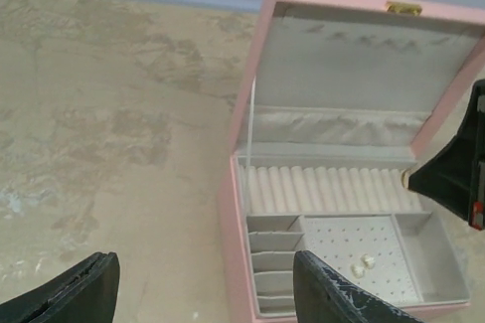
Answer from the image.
Operator: After going 200 millimeters forward, am I still short of the box lid? Write 1 for yes and 0 for no.
Robot: 1
Operator: Give the lateral move that would center the gripper on the box lid. Report lengths in mm.
Robot: right by 138
